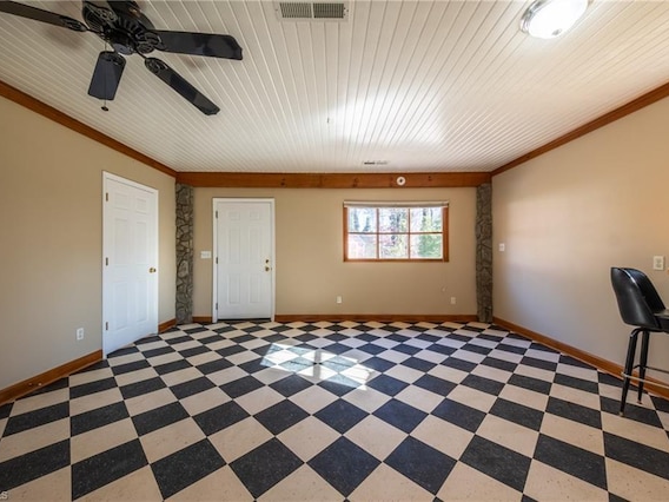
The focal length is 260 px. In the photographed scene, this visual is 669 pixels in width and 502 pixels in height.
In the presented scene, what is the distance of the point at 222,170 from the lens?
418 cm

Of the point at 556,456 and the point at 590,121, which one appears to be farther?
the point at 590,121

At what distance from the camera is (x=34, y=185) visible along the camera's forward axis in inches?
90.0

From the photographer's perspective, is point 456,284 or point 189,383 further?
point 456,284

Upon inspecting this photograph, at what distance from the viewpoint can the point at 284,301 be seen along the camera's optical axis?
4383 mm

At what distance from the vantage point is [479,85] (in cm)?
205

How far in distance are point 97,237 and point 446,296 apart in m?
4.82

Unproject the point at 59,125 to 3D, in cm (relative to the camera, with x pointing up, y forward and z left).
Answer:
(119, 249, 262)

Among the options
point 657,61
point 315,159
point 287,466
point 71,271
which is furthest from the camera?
point 315,159

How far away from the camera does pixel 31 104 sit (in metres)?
2.23

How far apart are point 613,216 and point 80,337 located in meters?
5.43

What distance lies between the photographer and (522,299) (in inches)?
145

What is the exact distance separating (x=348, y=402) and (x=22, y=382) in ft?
8.84

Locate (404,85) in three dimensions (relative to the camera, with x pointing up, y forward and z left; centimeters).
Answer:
(130, 206, -55)

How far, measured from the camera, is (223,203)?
431 centimetres

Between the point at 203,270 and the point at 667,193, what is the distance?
5389mm

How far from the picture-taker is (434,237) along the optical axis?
4457 millimetres

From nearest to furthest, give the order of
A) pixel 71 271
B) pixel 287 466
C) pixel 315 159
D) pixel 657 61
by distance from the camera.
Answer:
1. pixel 287 466
2. pixel 657 61
3. pixel 71 271
4. pixel 315 159

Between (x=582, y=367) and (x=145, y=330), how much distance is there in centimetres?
517

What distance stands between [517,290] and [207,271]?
4.75 meters

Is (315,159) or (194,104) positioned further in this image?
(315,159)

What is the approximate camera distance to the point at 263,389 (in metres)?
2.24

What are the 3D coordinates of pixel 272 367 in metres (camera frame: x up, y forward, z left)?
(-1.18, 2.66, 0.63)
